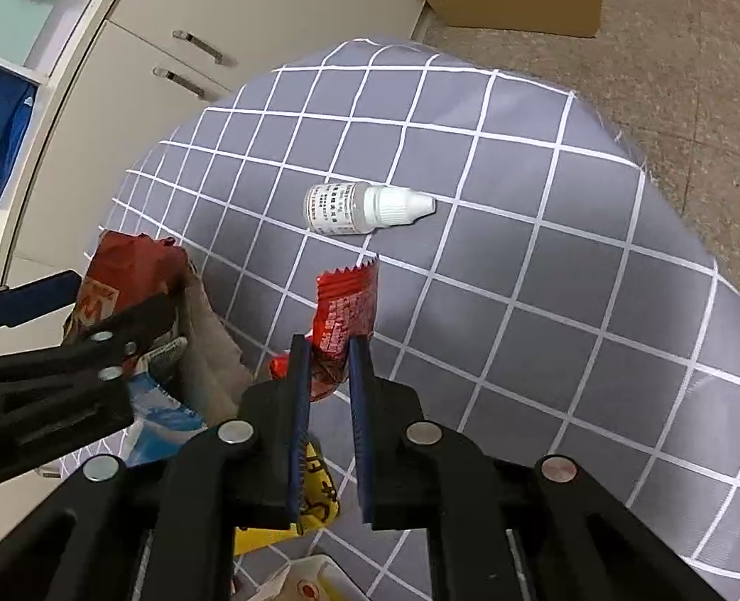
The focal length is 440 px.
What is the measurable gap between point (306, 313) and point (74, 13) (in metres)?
0.689

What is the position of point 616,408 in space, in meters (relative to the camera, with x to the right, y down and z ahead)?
(0.090, 0.042, 0.139)

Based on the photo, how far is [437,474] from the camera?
0.243 ft

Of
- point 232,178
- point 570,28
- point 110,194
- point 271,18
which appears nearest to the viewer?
point 232,178

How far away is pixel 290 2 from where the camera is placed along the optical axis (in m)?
0.677

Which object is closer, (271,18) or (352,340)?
(352,340)

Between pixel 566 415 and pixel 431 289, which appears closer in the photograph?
pixel 566 415

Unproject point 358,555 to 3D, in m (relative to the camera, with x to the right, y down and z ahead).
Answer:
(-0.003, 0.124, 0.185)

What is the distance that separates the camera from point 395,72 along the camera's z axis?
211mm

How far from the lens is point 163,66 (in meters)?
0.558

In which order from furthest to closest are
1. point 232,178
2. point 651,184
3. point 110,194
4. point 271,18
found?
1. point 271,18
2. point 110,194
3. point 232,178
4. point 651,184

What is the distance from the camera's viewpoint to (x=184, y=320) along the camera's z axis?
0.686ft

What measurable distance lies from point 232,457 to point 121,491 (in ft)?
0.074

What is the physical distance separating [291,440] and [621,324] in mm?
124

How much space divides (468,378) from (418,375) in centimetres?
2.2

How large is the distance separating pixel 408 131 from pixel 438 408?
0.425 ft

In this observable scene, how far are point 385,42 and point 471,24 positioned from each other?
3.187ft

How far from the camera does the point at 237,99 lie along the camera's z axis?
0.285 meters

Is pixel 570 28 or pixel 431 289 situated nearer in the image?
pixel 431 289

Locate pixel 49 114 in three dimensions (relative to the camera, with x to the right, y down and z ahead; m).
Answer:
(-0.451, -0.250, 0.452)

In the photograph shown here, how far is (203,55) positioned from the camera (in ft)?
1.972

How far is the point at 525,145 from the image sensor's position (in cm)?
17.0

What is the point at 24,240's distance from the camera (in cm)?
49.3
